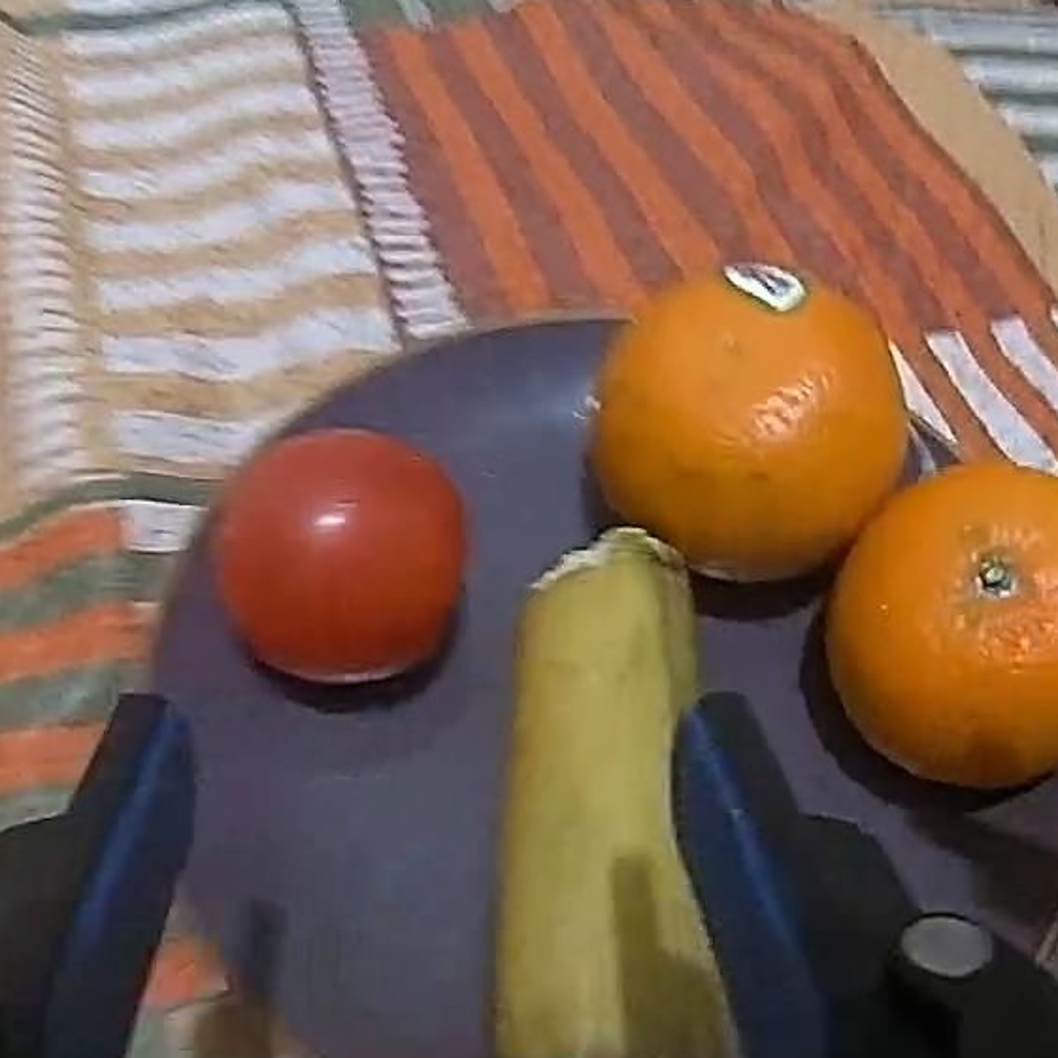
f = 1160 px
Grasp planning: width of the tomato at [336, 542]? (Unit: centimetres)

4.8 cm

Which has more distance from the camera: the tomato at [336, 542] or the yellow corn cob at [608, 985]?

the tomato

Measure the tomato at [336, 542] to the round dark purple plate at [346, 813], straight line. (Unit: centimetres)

5.3 cm

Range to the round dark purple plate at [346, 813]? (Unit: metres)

0.213 m

